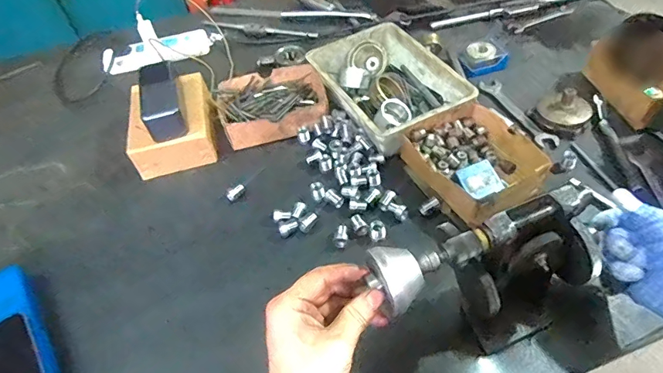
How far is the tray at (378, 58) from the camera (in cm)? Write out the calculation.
Endpoints: (324, 45), (397, 152)
Actual span ≈ 21.0 cm
Span in pixels = √((397 − 324)² + (152 − 45)²) = 130 px
Focal length ≈ 430 px
Distance = focal length × actual span ÷ span in pixels = 430 × 21.0 ÷ 130 = 69.5 cm
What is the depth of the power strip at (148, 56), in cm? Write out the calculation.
Endpoints: (102, 64), (213, 39)
Actual span ≈ 23.0 cm
Span in pixels = √((213 − 102)² + (64 − 39)²) = 114 px
Distance = focal length × actual span ÷ span in pixels = 430 × 23.0 ÷ 114 = 86.8 cm
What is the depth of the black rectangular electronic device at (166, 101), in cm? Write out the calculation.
Endpoints: (151, 64), (168, 140)
Actual span ≈ 11.6 cm
Span in pixels = √((168 − 151)² + (140 − 64)²) = 78 px
Distance = focal length × actual span ÷ span in pixels = 430 × 11.6 ÷ 78 = 63.9 cm
